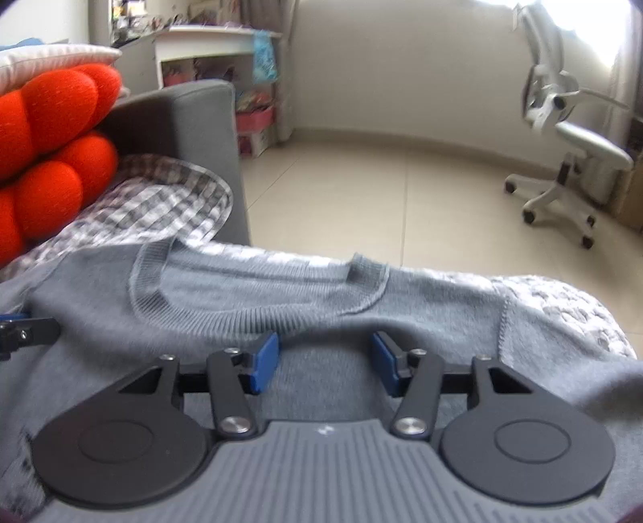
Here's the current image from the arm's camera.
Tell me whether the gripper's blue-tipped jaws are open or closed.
The blue-tipped jaws are open, with a wide gap between them.

Quick one: the grey knit sweater at 241,298 or the spot at pixel 488,369, which is farther out from the camera? Answer in a sentence.
The grey knit sweater at 241,298 is deeper.

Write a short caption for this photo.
A robotic gripper hovers near a grey sweater laid out in a bright room.

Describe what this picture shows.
A grey crew-neck sweater lies spread out in front of a black and grey gripper with blue tips, with a puffy red-orange cushion and a grey sofa arm at the left, and a white desk and a white office chair on a pale tiled floor in the background.

Along the viewing direction, how far away is the spot at pixel 463,225? Measure in cm. Tell me briefly.
Close to 104.3 cm.

